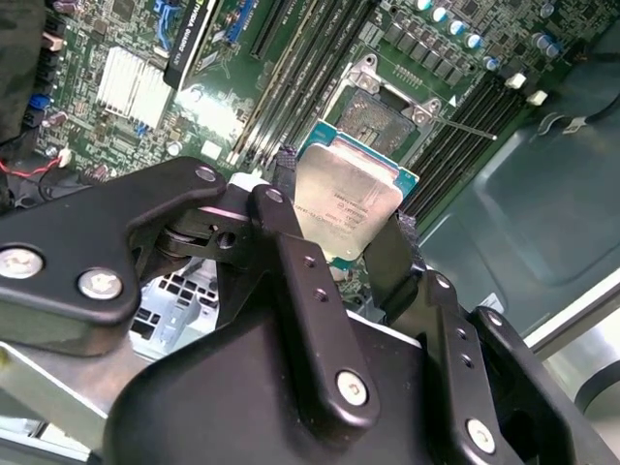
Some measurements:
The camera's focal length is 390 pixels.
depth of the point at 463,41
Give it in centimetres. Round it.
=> 25
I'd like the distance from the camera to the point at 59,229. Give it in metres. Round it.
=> 0.07
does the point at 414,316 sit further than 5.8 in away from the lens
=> Nope
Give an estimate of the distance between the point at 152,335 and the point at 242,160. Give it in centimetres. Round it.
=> 16
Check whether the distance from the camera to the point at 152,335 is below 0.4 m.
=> Yep
